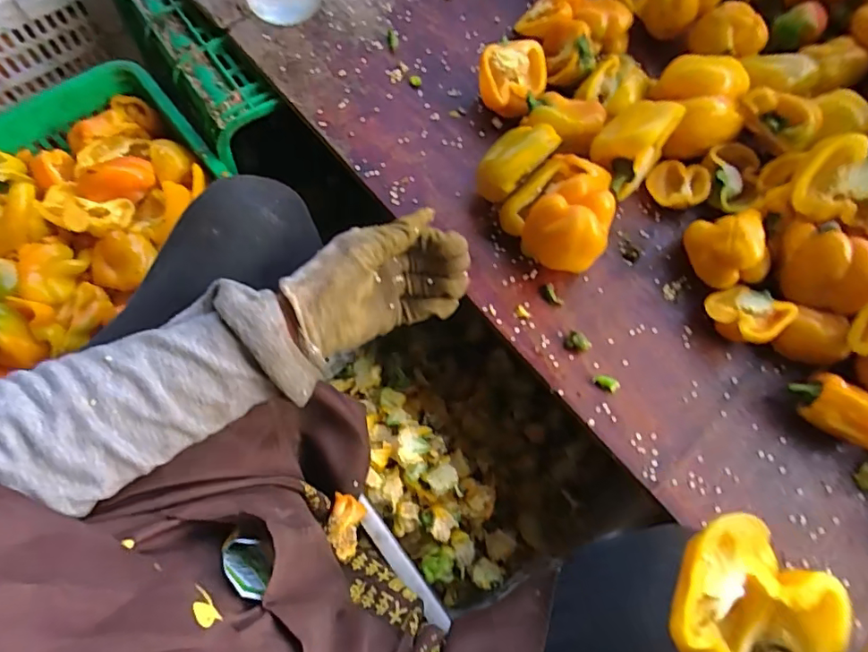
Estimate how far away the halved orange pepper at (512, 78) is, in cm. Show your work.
Edges: (512, 40), (512, 118)
Physical span ≈ 8.9 cm
Apparent span = 118 − 40 = 78 px
Focal length ≈ 520 px
Distance from the camera = focal length × physical span ÷ apparent span = 520 × 8.9 ÷ 78 = 59.3 cm
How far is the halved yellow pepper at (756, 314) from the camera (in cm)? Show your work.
Edges: (704, 301), (788, 325)
Physical span ≈ 8.7 cm
Apparent span = √((788 − 704)² + (325 − 301)²) = 87 px
Distance from the camera = focal length × physical span ÷ apparent span = 520 × 8.7 ÷ 87 = 52.0 cm
